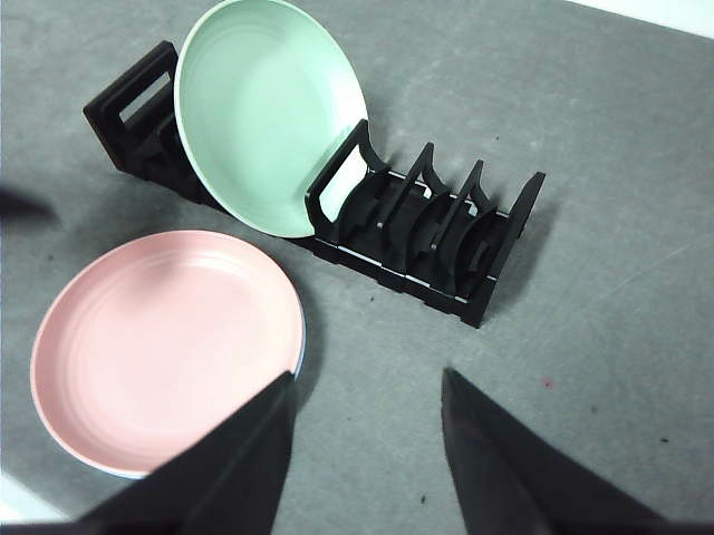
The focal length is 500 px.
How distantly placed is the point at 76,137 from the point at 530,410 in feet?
1.749

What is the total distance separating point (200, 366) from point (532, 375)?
0.268 meters

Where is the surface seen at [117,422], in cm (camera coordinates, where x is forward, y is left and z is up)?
(38.2, 18.7, -11.9)

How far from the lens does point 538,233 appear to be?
1.571ft

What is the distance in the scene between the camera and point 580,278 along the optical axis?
0.453 metres

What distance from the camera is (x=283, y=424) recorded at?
0.352 ft

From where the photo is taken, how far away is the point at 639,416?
38.7 centimetres

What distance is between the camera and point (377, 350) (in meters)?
0.419

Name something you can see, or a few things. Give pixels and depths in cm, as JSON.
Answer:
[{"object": "pink plate", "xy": [163, 346], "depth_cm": 41.6}]

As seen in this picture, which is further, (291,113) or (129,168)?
(129,168)

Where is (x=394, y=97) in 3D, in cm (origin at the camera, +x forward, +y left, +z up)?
(58.2, -3.3, 19.5)

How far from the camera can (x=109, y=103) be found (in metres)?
0.450

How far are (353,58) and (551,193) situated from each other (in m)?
0.295

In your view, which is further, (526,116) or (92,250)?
(526,116)

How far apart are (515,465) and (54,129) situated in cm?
62.9

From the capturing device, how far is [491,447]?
0.083m

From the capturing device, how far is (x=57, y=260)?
0.469 m

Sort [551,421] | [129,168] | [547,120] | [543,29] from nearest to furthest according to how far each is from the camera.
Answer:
[551,421], [129,168], [547,120], [543,29]
